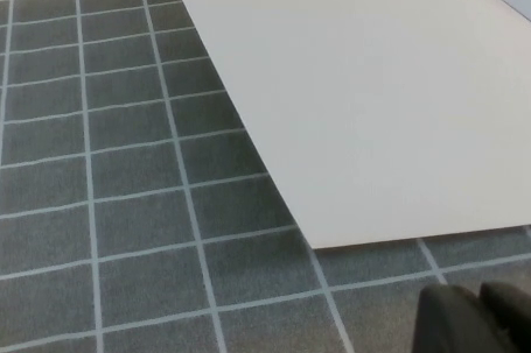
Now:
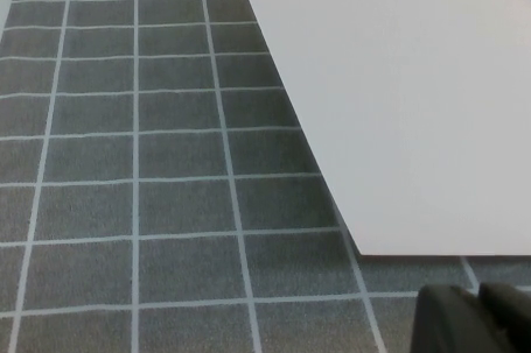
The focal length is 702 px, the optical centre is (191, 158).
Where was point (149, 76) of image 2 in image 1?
[97, 93]
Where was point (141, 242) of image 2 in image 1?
[101, 265]
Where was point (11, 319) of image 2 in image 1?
out of view
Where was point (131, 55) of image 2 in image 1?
[77, 74]
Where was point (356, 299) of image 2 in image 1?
[318, 295]
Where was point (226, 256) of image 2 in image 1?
[187, 268]
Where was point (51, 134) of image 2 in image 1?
[2, 165]
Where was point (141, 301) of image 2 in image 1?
[105, 325]
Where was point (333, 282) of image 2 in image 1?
[294, 281]
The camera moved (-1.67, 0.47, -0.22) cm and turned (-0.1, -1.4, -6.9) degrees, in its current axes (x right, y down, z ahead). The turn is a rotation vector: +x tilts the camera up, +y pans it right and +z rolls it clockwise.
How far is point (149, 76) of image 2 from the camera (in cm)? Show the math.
Match in image 1: (97, 93)
Lens distortion: small
Without the rotation = (97, 93) rotated by (0.1, 1.4, 6.9) degrees = (123, 82)
Shift in x = 123 − 149 = -26 px
Pixels from centre = 123 − 191 = -68 px
Depth = (focal length × move right − pixels from centre × move ahead) / shift = (702 × (-1.67) − (-68) × (-0.22)) / (-26) = (-1172.34 − 14.96) / (-26) = -1187.3 / (-26) = 45.7 cm
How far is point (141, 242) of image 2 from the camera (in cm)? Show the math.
Match in image 1: (101, 265)
Lens distortion: small
Without the rotation = (101, 265) rotated by (0.1, 1.4, 6.9) degrees = (106, 253)
Shift in x = 106 − 141 = -35 px
Pixels from centre = 106 − 191 = -85 px
Depth = (focal length × move right − pixels from centre × move ahead) / shift = (702 × (-1.67) − (-85) × (-0.22)) / (-35) = (-1172.34 − 18.7) / (-35) = -1191.04 / (-35) = 34.0 cm
